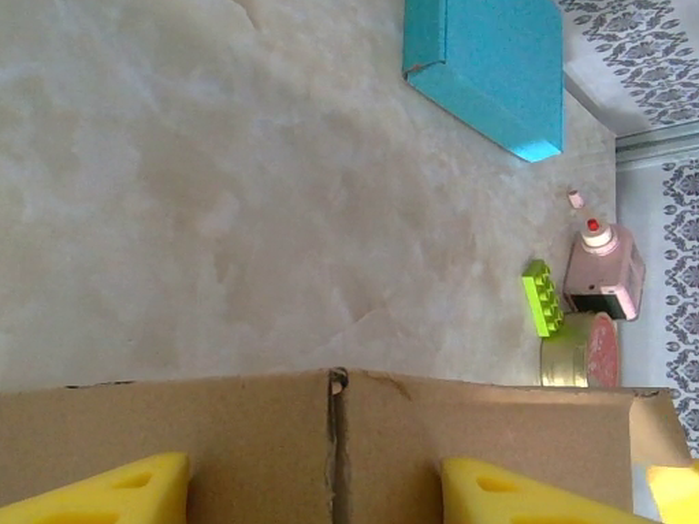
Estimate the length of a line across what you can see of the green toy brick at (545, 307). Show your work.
True size ≈ 6.7 cm
Edge pixels: (532, 262), (553, 333)
Size in pixels = √((553 − 532)² + (333 − 262)²) = 74 px
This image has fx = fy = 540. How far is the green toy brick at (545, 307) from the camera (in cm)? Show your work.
Depth = focal length × true size ÷ size in pixels = 540 × 6.7 ÷ 74 = 48.9 cm
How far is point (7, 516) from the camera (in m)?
0.069
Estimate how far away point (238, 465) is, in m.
0.084
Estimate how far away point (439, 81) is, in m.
0.351
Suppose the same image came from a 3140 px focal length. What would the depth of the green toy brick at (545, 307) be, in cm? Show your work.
Depth = focal length × true size ÷ size in pixels = 3140 × 6.7 ÷ 74 = 284.3 cm
